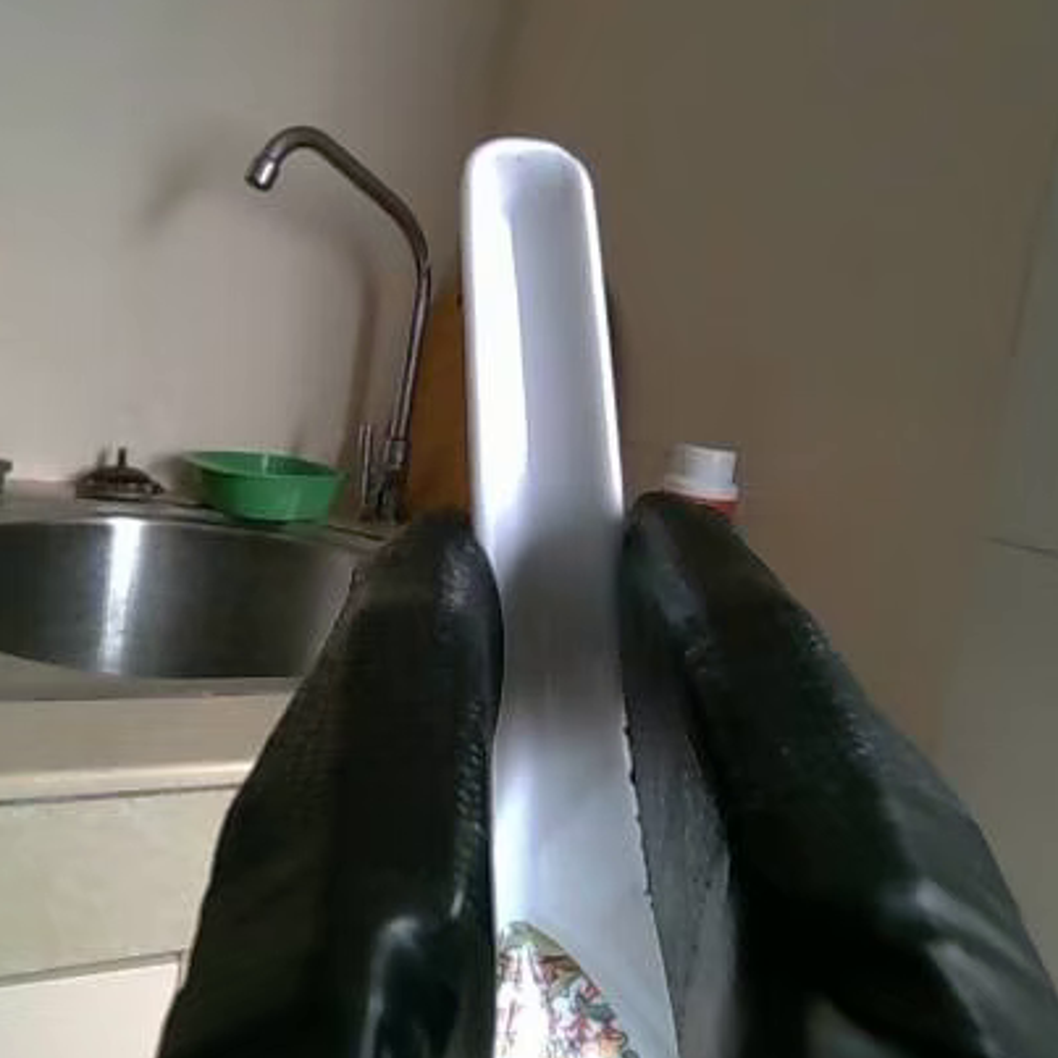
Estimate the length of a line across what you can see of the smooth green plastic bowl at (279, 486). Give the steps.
Actual size ≈ 12.0 cm
Edge pixels: (198, 486), (339, 486)
Apparent size = 339 - 198 = 141 px
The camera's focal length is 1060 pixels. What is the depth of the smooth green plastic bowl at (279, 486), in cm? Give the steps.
Distance = focal length · actual size / apparent size = 1060 · 12.0 / 141 = 90.2 cm
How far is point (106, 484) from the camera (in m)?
0.884
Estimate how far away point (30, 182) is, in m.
0.865
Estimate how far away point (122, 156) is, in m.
0.894
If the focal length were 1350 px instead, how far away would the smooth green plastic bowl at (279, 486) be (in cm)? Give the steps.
Distance = focal length · actual size / apparent size = 1350 · 12.0 / 141 = 114.9 cm
